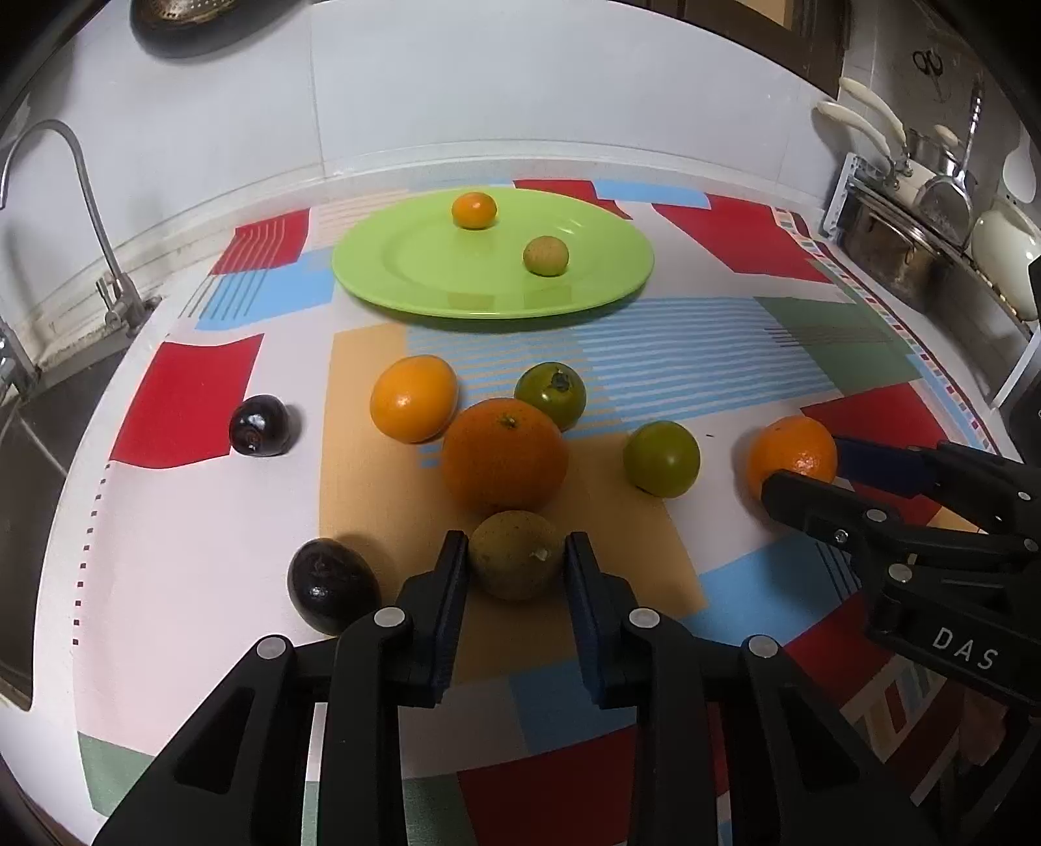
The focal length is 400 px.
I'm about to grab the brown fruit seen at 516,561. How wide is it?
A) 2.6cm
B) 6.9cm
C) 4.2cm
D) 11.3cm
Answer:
A
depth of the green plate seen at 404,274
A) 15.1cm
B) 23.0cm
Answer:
B
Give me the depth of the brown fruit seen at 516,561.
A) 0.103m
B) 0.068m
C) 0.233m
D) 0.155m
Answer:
A
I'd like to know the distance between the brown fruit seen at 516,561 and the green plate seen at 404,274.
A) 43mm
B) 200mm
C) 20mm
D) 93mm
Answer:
B
